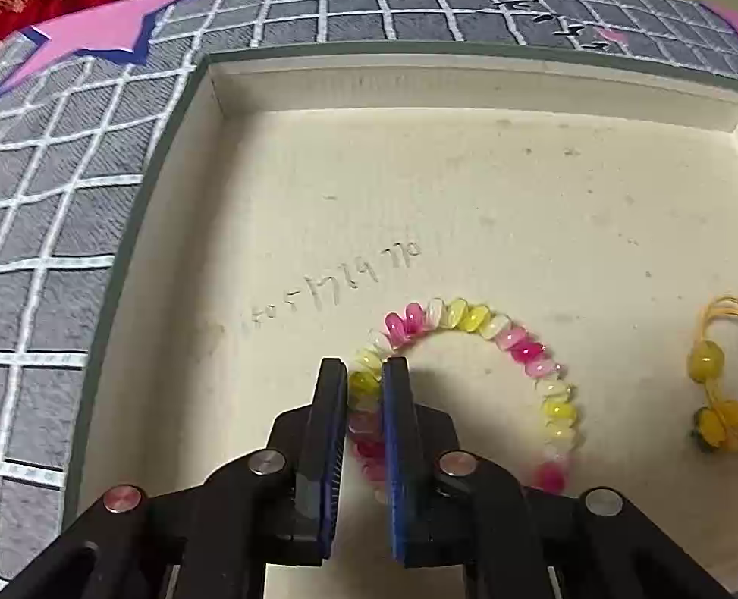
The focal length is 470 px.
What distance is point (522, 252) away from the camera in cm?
15.7

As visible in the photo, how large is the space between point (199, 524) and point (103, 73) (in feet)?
0.909

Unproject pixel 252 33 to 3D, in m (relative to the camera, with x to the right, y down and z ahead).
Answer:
(-0.070, -0.157, 0.240)

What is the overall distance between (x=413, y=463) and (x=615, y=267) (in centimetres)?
11.6

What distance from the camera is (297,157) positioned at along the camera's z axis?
182mm

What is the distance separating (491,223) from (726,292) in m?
0.103

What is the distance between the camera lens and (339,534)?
4.43 inches

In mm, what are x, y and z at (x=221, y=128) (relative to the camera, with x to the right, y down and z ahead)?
(-65, -74, 187)

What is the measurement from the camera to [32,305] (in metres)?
0.150

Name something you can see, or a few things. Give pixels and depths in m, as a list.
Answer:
- shallow cream tray [438,91]: 0.189 m

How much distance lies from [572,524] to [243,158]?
0.172 meters

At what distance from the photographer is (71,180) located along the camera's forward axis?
0.183 metres

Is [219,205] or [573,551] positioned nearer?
[573,551]

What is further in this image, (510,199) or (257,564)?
(510,199)

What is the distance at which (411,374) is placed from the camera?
0.135m

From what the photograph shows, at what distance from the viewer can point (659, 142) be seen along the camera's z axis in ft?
0.621

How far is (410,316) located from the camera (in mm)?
142

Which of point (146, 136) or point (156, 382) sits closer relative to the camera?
point (156, 382)
